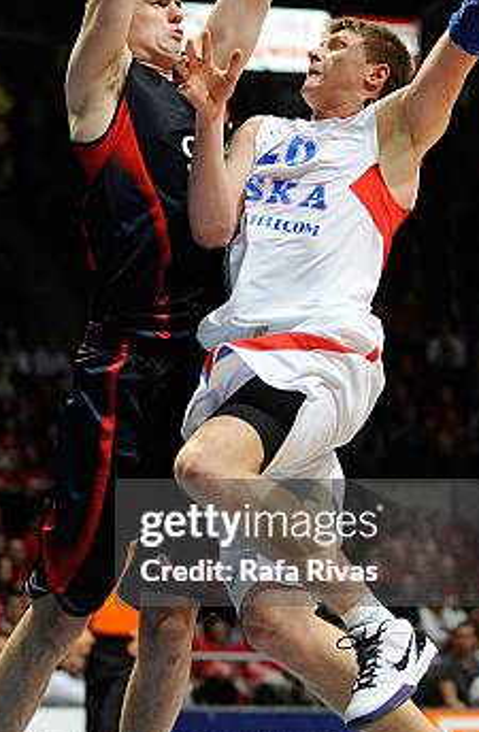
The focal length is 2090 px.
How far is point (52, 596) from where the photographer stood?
6.89 meters

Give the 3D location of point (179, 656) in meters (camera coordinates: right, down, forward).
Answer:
(-0.20, 0.97, 6.97)

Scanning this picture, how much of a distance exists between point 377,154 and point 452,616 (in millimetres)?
10921

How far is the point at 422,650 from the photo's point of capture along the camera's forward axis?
6543mm

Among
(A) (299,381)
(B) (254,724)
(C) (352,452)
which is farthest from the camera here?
(C) (352,452)

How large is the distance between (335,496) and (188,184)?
115 centimetres

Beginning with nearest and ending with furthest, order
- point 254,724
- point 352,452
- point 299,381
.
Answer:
point 299,381 < point 254,724 < point 352,452

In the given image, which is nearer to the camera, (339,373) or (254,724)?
(339,373)

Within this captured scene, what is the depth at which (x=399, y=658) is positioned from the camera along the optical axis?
6.39m

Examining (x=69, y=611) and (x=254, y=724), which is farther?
(x=254, y=724)

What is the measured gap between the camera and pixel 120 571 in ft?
22.4

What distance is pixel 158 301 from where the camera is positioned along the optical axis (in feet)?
23.1

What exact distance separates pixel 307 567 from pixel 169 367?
91cm

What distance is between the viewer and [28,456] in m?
20.3

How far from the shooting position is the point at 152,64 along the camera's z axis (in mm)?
7373

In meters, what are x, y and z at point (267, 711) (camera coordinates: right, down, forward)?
(0.20, 2.51, 15.21)

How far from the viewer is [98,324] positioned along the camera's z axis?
278 inches

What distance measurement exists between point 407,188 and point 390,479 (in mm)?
13886

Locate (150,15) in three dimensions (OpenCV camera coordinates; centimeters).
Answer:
(-32, -125, 740)

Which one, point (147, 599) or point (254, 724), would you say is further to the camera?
point (254, 724)

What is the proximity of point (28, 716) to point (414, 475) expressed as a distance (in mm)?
13916

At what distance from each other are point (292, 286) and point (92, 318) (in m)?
0.85

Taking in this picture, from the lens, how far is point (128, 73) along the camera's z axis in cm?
714
